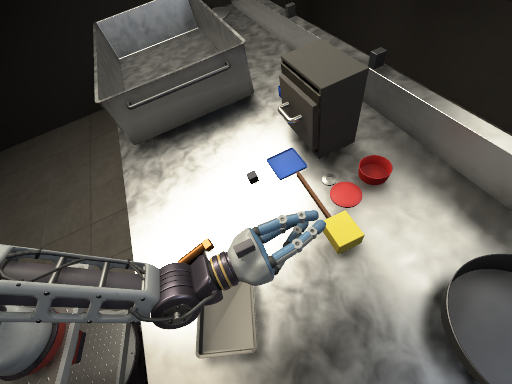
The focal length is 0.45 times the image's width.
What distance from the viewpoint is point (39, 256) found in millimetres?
318

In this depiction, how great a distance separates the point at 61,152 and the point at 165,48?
198.5 centimetres

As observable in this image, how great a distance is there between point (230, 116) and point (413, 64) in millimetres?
2119

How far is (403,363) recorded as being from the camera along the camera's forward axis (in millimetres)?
477

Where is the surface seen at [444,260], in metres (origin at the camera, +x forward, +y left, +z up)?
(0.567, -0.442, -0.161)

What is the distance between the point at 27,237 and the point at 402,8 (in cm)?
373.8

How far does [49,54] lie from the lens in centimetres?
246.9

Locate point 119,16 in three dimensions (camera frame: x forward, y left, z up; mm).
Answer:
(1434, 808, 1039)

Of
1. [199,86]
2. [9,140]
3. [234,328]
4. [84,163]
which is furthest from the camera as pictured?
[9,140]

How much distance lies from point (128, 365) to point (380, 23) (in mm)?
3264

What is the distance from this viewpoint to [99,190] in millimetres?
2208

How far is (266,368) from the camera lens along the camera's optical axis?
51.3cm

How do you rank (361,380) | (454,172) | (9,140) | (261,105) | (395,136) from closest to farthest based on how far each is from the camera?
(361,380), (454,172), (395,136), (261,105), (9,140)

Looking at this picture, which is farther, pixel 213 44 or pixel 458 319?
pixel 213 44

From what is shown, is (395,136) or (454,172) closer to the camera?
(454,172)

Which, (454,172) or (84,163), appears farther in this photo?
(84,163)

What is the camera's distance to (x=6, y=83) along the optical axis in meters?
2.494

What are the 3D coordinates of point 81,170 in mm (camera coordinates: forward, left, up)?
(2421, 1745, 215)

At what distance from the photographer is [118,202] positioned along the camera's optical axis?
2.079 meters

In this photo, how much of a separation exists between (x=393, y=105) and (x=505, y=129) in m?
1.685

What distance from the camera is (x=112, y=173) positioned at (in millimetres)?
2308

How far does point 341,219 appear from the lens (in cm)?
61.9

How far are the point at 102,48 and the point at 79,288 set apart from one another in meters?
1.452
